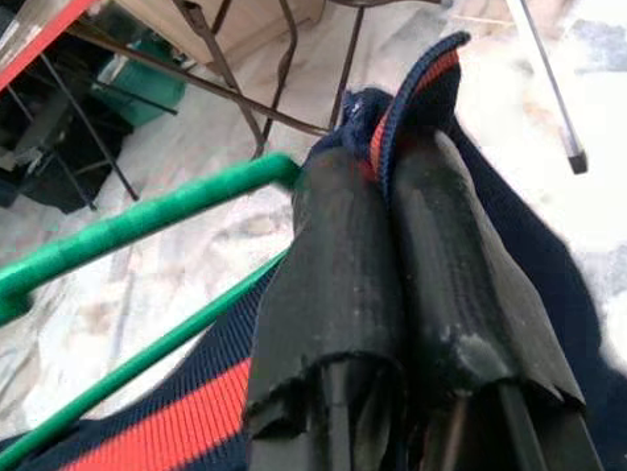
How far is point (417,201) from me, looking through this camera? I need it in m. 0.066 m, roughly.
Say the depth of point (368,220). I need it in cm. The camera is 6.5 cm from point (368,220).
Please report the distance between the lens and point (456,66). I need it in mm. 83 mm.
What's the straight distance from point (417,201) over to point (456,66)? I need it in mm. ~31 mm
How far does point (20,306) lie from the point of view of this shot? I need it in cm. I'd estimate 9.9 cm.
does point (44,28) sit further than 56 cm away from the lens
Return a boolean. True
